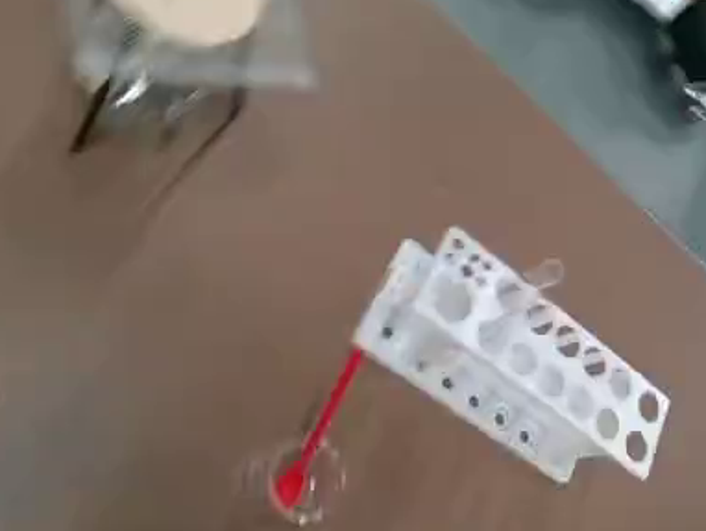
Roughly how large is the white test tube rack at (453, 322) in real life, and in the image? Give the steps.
Real size ≈ 23.8 cm
Edges: (386, 274), (653, 452)
Size in the image = √((653 − 386)² + (452 − 274)²) = 321 px
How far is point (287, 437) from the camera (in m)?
0.483
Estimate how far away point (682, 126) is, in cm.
205.7
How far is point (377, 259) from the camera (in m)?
0.548
